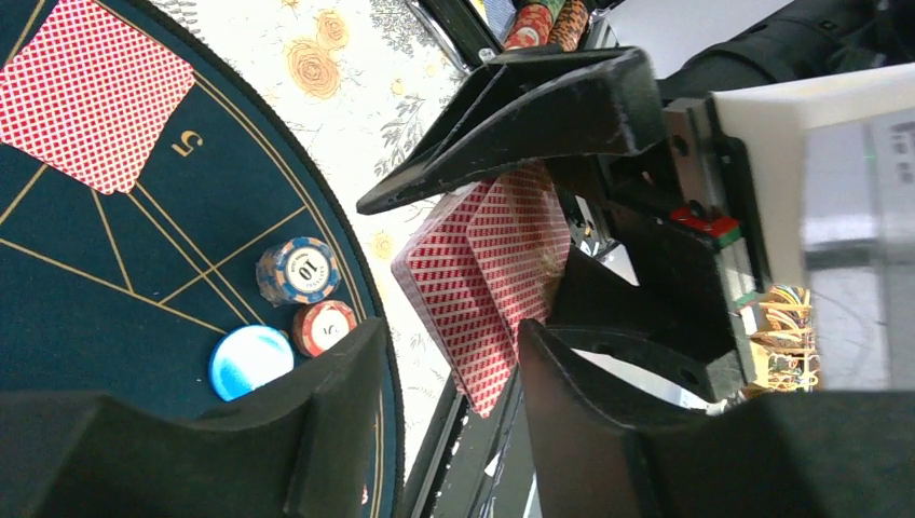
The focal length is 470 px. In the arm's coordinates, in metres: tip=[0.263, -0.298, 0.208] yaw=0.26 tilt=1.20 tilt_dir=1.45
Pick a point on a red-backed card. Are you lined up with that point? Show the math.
Red-backed card: at (519, 237)
Spot straight below the gripper: (452, 322)
Gap right in the image ~ 0.024 m
Gap up in the image ~ 0.031 m
Image right, in the arm's axes = (cos(yaw), sin(yaw)) = (cos(0.26), sin(0.26)) = (0.966, 0.257)
Image up, in the arm's axes = (-sin(yaw), cos(yaw)) = (-0.257, 0.966)
Move = gap right * image right + gap up * image up = 0.024 * (0.966, 0.257) + 0.031 * (-0.257, 0.966) = (0.015, 0.036) m
Target = tip + move = (0.263, -0.298) + (0.015, 0.036) = (0.278, -0.262) m
Length of the move = sqrt(0.015**2 + 0.036**2) = 0.039 m
Lined up (within 0.02 m)? 0.039 >= 0.02, so no
